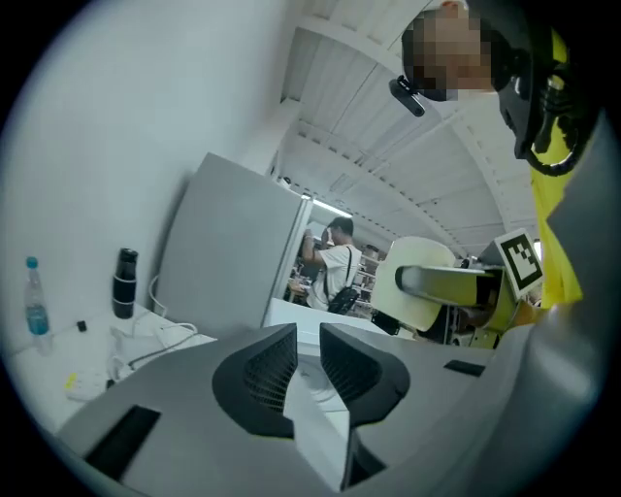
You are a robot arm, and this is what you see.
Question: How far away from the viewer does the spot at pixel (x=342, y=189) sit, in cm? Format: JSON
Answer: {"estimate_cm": 275}

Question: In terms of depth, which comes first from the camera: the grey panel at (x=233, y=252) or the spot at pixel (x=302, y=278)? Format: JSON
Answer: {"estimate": "grey panel at (x=233, y=252)"}

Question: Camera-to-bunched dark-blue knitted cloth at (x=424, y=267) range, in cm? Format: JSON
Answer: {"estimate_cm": null}

